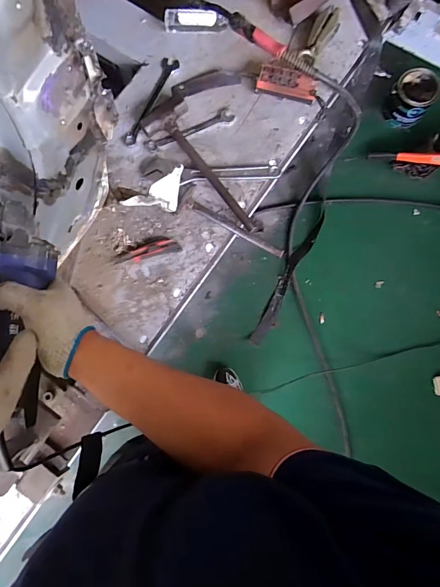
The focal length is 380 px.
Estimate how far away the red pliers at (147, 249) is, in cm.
98.7
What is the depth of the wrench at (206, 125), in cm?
103.4
